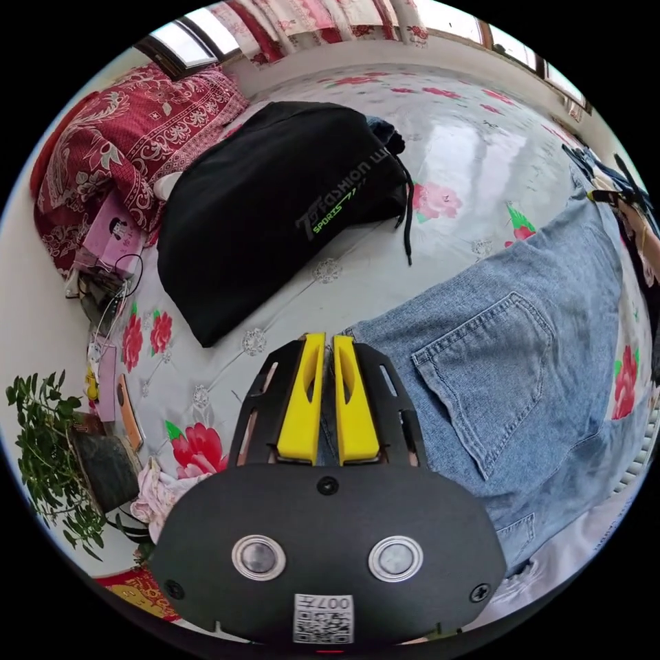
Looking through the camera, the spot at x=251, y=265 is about 0.304 meters away.
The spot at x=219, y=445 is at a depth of 0.309 meters.
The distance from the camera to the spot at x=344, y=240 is 0.323 meters.
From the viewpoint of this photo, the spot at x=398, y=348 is 0.269 meters away.
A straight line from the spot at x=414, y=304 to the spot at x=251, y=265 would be 0.274 meters long.
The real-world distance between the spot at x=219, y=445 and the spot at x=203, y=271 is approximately 0.334 meters.
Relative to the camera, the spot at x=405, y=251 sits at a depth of 0.295 meters.
